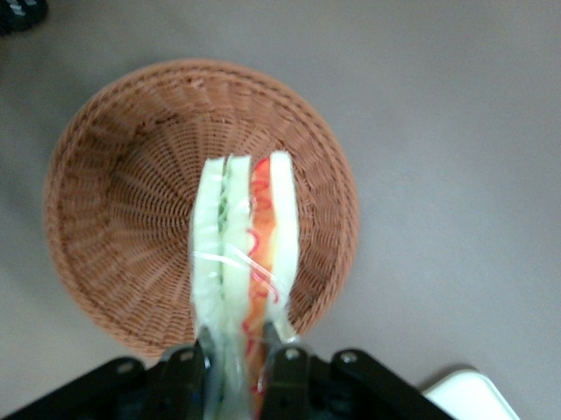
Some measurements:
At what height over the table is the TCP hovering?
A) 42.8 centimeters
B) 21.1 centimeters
B
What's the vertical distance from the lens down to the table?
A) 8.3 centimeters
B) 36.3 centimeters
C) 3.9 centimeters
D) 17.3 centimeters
B
